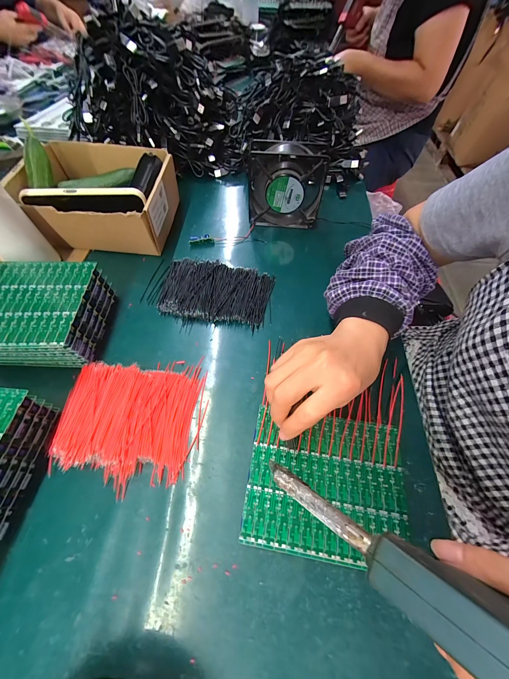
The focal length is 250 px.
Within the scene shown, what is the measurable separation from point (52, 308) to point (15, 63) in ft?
3.55

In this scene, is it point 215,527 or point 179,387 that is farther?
point 179,387

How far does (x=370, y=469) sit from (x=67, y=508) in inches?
11.95

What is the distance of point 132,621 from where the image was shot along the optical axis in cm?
21.0

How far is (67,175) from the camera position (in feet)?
1.51

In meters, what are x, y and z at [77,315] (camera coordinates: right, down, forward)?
(-0.207, -0.028, 0.296)

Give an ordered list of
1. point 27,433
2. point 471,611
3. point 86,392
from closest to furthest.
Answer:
point 471,611 → point 27,433 → point 86,392

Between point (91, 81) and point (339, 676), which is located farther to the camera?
point (91, 81)

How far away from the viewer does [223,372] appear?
324 mm

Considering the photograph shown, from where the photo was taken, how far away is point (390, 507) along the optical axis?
0.24 metres

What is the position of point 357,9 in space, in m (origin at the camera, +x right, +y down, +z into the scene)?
(0.301, -0.965, 0.742)

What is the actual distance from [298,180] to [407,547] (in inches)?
17.34

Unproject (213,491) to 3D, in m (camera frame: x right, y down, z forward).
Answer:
(-0.042, 0.155, 0.258)

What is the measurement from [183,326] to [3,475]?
9.13 inches

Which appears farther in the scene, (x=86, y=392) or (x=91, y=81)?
(x=91, y=81)

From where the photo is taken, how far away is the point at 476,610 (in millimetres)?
117

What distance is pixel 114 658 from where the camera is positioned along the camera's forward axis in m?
0.20

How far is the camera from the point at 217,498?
0.838 feet

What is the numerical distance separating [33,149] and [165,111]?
0.729ft

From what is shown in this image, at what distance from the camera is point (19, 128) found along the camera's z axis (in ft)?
2.02

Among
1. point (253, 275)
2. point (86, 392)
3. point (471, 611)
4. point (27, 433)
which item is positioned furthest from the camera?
point (253, 275)

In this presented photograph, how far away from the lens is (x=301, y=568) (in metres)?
0.23

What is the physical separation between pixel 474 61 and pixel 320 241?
6.436 ft
